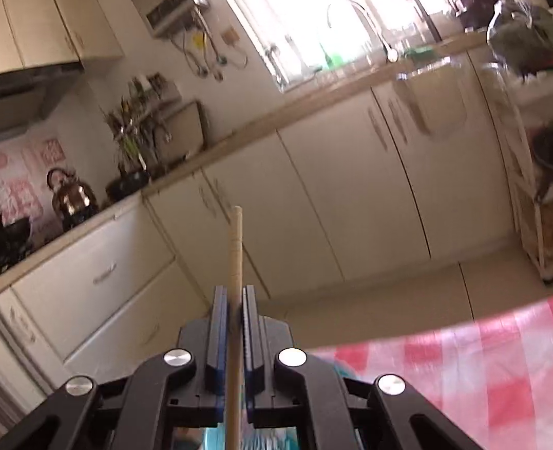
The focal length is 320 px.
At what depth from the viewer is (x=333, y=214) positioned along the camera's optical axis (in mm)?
1176

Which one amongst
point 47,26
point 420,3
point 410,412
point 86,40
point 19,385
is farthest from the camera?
point 86,40

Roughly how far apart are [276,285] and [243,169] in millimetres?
546

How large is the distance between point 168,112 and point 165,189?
0.66 m

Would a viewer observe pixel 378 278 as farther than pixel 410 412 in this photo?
Yes

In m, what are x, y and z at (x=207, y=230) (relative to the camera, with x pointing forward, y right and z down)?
(1.396, -0.308, 0.023)

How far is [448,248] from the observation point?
42.55 inches

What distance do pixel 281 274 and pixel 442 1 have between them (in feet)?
5.18

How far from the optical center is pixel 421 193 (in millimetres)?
1027

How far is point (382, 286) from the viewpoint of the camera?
1.25m

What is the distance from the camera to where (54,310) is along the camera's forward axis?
0.90 metres

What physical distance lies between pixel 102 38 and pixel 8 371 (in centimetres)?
192.2

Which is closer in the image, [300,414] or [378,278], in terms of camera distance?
[300,414]

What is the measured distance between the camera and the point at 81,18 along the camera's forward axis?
4.578ft

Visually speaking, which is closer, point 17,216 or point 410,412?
point 410,412

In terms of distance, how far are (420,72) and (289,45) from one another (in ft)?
3.16

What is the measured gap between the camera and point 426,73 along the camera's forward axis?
72.8cm

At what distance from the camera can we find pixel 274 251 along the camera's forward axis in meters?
1.34

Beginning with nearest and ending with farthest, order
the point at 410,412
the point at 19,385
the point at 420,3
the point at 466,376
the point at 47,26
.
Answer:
the point at 410,412 → the point at 466,376 → the point at 19,385 → the point at 420,3 → the point at 47,26

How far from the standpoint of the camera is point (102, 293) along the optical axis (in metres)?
1.10

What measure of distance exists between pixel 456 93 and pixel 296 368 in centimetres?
93.8

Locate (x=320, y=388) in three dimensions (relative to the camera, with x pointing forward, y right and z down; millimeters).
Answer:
(69, 12, 40)

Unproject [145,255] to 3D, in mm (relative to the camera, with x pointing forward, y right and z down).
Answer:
(1356, -599, 142)
